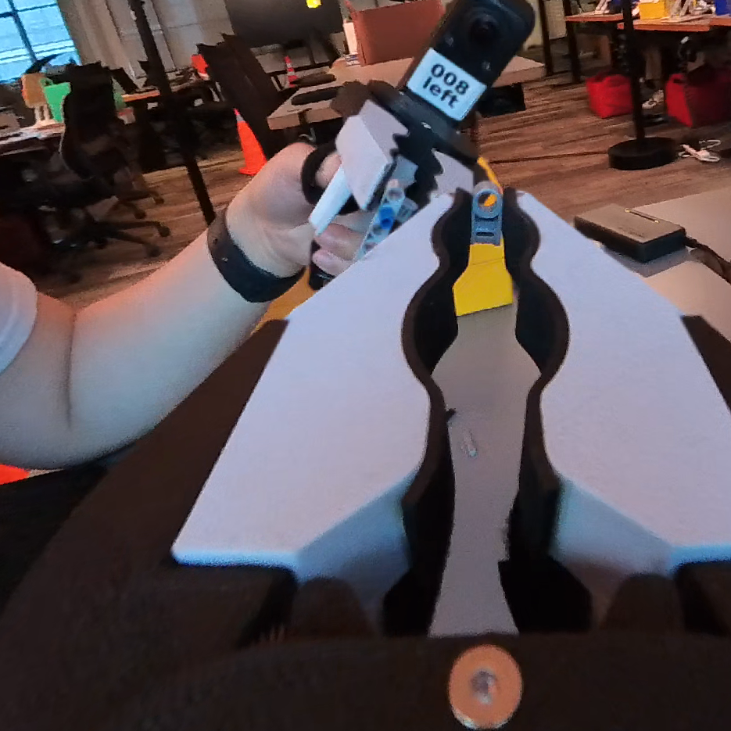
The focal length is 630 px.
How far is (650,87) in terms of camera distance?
159.41 inches

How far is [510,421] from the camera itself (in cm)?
43.2

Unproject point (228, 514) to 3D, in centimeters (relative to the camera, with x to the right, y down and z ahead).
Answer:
(-1.3, 1.5, 7.6)

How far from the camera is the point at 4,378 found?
0.461 m

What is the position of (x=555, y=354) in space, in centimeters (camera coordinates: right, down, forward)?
(2.7, -0.2, 8.7)

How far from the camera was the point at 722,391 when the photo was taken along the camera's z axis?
0.077m

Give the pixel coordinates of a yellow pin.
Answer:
(487,204)

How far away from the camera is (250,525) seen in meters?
0.075

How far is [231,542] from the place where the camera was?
0.074m

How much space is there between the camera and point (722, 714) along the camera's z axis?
0.050 metres

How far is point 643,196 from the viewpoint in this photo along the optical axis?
2635 mm
